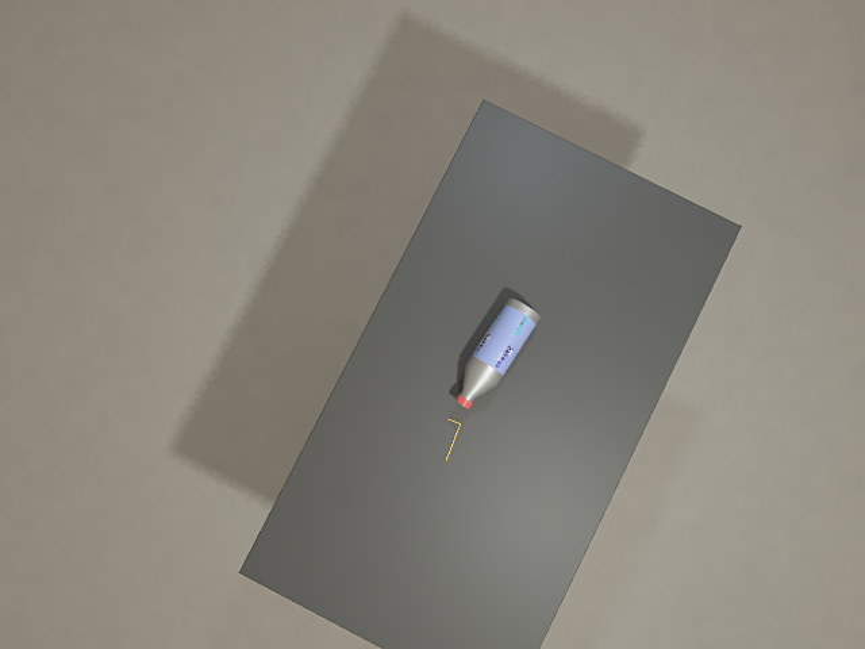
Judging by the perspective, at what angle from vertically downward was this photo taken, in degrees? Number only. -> 4
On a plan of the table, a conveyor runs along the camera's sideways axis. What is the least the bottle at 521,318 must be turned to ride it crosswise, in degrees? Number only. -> 35
